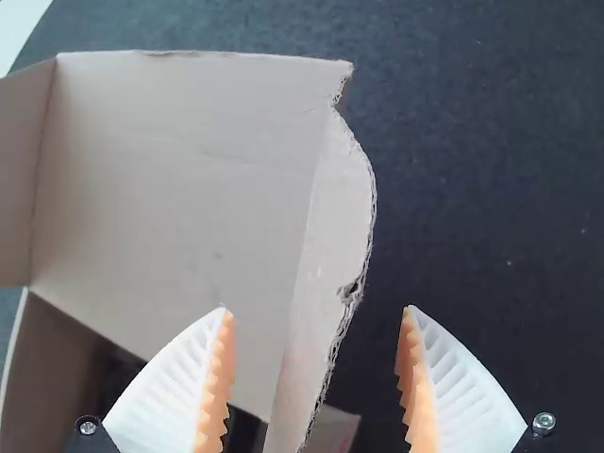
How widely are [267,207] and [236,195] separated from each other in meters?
0.013

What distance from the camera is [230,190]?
0.180m

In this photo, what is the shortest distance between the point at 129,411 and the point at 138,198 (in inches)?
4.58

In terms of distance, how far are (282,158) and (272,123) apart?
0.013 meters

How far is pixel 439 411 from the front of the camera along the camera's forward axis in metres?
0.103

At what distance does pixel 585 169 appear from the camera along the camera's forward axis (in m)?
0.245

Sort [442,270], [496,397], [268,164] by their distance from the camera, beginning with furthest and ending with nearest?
[442,270] > [268,164] > [496,397]

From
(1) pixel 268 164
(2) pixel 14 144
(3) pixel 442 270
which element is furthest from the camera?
(3) pixel 442 270

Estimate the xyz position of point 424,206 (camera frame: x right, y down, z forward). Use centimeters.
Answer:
(6.2, -1.7, 27.4)

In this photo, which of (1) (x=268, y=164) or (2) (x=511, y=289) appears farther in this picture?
(2) (x=511, y=289)

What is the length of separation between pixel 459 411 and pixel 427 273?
16.4 cm

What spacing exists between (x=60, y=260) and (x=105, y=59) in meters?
0.097

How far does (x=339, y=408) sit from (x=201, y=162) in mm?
149

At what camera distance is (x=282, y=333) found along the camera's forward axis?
172mm

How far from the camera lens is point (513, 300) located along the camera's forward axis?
0.797 feet

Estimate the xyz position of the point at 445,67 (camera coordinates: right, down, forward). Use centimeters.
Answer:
(8.3, -10.4, 29.2)

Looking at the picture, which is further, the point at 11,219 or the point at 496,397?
the point at 11,219

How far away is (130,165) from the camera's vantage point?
0.201 m

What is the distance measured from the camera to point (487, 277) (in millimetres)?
251

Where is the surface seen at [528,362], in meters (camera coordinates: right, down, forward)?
(0.109, 0.062, 0.231)

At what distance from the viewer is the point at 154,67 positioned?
0.638ft

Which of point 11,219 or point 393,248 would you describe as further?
point 393,248

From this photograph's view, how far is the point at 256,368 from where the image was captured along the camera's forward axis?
0.581 ft
